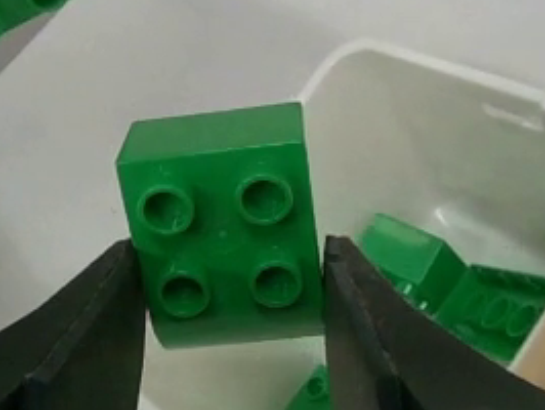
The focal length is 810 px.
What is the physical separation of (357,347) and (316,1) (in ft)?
1.208

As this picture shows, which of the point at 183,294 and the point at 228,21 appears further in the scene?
the point at 228,21

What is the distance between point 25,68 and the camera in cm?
56.0

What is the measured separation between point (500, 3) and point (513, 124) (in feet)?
0.497

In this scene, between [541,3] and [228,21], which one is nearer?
[541,3]

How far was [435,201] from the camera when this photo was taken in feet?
1.081

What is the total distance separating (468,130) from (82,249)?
24.0 cm

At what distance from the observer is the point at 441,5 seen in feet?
1.289

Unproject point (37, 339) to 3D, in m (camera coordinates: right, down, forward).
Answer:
(-0.028, 0.016, 0.098)

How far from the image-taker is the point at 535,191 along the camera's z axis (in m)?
0.274

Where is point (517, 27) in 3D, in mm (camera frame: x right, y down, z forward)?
(111, -80, 362)

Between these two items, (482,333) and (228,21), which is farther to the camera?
(228,21)

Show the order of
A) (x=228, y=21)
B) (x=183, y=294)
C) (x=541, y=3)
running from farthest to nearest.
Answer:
(x=228, y=21) > (x=541, y=3) > (x=183, y=294)

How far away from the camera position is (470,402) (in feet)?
0.251

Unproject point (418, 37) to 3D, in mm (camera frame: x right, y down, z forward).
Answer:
(71, -81, 390)

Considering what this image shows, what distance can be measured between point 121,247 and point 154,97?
341 mm

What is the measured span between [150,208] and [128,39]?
401 mm

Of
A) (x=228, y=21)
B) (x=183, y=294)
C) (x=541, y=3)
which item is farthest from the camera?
(x=228, y=21)

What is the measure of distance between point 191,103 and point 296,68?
0.066m

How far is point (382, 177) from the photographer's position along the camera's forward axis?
1.009 ft

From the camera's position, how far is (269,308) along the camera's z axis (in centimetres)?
14.1

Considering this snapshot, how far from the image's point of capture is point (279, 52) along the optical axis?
0.435 m

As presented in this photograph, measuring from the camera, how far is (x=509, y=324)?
0.868 ft
